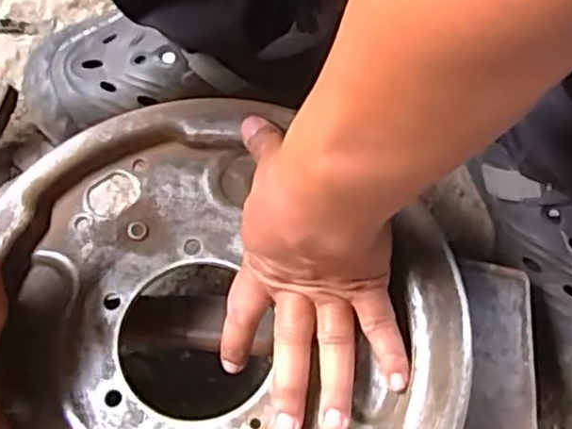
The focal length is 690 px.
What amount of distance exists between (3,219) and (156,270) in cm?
9.7

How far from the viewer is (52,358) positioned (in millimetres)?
402

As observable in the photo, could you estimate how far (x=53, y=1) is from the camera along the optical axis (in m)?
0.602

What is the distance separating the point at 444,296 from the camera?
383mm

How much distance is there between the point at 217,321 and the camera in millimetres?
438

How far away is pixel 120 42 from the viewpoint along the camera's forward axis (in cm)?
52.4

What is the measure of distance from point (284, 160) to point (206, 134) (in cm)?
15.8

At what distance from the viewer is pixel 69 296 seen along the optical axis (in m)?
0.415

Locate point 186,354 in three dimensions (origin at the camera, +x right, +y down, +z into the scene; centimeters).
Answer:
(-7.0, 10.1, 48.7)

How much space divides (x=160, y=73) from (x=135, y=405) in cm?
23.8

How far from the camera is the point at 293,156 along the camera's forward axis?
0.279 metres

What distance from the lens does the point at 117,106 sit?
51.4cm

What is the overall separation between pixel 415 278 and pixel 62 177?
22.5cm

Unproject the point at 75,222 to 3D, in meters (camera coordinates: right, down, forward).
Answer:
(-0.128, 0.006, 0.432)

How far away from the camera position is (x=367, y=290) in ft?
1.229

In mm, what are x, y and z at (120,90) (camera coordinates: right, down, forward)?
(-119, -88, 513)
